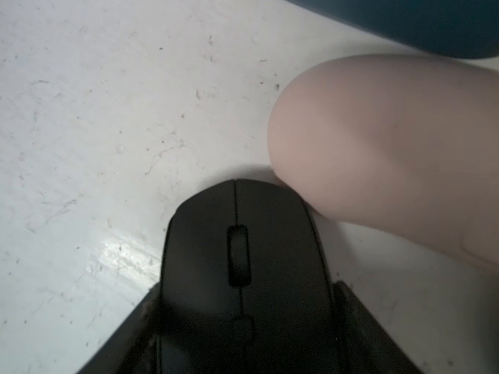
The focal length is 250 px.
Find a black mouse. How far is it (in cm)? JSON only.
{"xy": [248, 315], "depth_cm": 7.2}
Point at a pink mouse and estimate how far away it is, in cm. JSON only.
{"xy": [433, 150], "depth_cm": 6.6}
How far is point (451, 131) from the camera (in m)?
0.065
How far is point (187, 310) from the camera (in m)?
0.074
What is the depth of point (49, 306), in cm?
10.3
